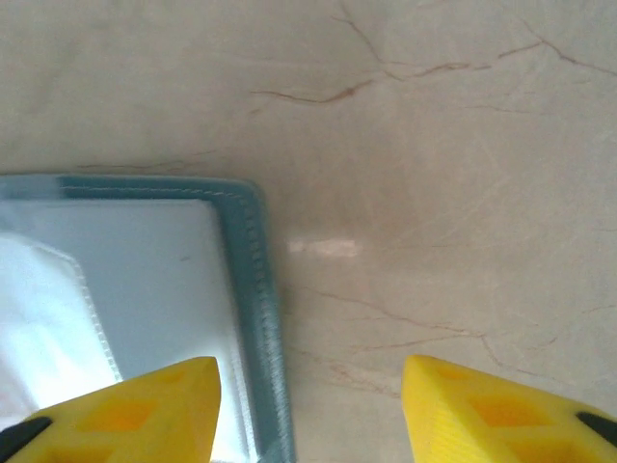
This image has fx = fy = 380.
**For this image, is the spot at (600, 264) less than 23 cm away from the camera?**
Yes.

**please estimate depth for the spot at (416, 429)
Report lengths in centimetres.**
Approx. 8.3 cm.

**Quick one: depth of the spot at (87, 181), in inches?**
Approx. 4.1 in.

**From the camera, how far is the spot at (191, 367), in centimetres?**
Approx. 8.2 cm.

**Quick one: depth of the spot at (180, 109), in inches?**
Approx. 3.8 in.

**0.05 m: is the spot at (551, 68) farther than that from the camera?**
Yes.

